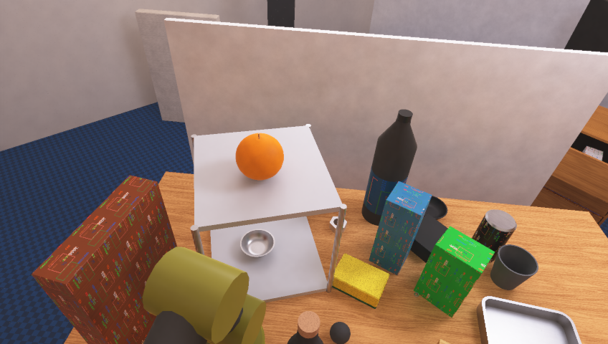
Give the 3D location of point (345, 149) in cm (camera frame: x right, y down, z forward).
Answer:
(14.0, -7.6, 117.9)

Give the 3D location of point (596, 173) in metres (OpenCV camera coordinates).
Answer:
(1.169, 0.004, 1.409)

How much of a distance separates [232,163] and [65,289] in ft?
1.042

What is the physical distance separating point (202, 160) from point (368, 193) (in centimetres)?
41.6

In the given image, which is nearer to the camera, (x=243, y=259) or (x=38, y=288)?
(x=243, y=259)

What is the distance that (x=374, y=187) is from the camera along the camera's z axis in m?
0.842

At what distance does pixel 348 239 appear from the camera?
2.854 ft

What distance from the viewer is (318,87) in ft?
3.416

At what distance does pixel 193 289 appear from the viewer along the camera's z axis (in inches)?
16.35

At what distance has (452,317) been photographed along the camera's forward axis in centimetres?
72.8

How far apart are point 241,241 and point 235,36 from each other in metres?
0.554

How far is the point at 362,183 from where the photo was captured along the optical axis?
1.273 metres

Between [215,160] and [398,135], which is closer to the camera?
[215,160]

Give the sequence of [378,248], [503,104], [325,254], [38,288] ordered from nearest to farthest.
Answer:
[378,248] → [325,254] → [503,104] → [38,288]

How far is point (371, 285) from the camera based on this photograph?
28.79 inches

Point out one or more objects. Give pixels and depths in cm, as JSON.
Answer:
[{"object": "box", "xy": [399, 226], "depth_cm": 71.3}, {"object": "bottle", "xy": [389, 165], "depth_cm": 77.9}, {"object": "bowl", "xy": [257, 243], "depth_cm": 83.0}, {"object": "sponge", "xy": [360, 280], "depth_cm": 73.9}]

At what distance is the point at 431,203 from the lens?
0.967 m

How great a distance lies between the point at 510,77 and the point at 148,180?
0.952 meters
